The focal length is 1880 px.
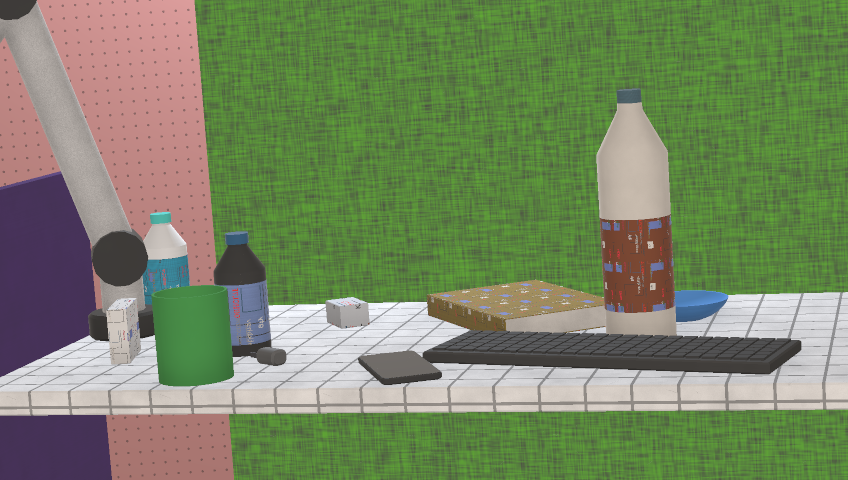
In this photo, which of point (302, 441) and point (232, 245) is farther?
point (302, 441)

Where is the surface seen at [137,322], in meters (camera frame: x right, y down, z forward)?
(-0.378, 0.109, 2.479)

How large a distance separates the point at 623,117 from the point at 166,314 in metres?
0.604

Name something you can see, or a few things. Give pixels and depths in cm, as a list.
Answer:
- phone (399, 367): 223.0 cm
- keyboard (617, 351): 219.4 cm

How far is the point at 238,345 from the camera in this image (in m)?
2.403

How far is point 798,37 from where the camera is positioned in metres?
2.860

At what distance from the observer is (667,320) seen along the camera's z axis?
231.7cm

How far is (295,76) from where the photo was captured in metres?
3.068

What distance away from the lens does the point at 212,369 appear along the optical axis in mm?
2249

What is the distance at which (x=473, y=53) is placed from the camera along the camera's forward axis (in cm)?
298.9

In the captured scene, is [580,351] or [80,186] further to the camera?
[80,186]

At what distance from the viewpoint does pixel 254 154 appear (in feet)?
10.190

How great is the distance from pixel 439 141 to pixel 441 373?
35.02 inches

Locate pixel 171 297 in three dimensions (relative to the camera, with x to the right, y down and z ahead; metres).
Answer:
(-0.311, 0.071, 2.309)

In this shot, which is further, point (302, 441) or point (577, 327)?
point (302, 441)

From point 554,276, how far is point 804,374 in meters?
0.955

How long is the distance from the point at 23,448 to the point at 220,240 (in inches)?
24.99

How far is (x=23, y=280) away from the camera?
8.658 ft
